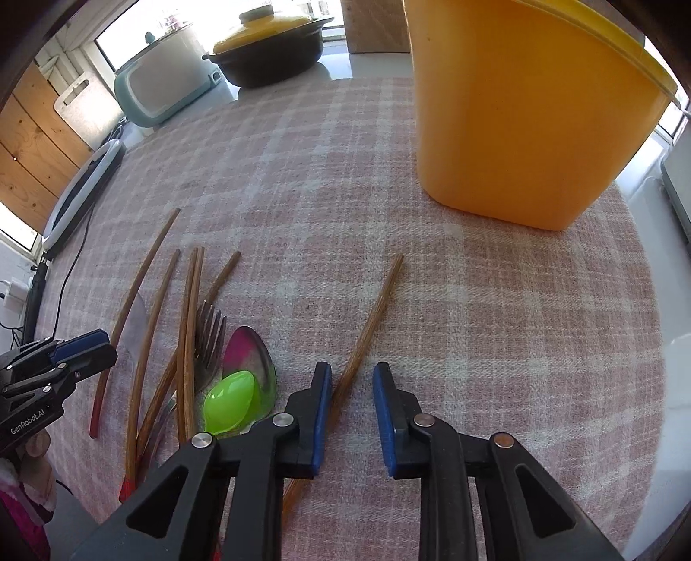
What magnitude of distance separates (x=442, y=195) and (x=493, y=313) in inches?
2.96

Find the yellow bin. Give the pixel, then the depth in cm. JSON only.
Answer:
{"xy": [518, 121], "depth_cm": 7.3}

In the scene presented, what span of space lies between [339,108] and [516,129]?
0.622 ft

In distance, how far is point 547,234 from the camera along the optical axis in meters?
0.138

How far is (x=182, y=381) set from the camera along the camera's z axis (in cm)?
12.8

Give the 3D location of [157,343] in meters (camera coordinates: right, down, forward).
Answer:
(-0.134, 0.030, 0.151)

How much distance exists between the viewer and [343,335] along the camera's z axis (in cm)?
13.6

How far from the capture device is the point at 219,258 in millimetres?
165

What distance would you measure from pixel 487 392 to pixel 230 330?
146mm

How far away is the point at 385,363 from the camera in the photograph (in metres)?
0.120

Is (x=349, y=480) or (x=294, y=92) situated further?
(x=294, y=92)

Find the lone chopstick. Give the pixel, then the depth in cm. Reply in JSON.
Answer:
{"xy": [372, 319], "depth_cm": 13.2}

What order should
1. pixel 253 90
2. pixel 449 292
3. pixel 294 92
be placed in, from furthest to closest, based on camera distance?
pixel 253 90, pixel 294 92, pixel 449 292

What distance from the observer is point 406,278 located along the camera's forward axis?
14.2 centimetres

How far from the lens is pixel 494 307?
0.423 feet

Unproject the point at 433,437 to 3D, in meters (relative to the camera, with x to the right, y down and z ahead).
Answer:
(0.025, 0.040, 0.067)

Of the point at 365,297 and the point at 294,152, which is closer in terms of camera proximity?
the point at 365,297

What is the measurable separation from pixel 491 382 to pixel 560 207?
10.9 centimetres

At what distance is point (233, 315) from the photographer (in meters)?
0.149
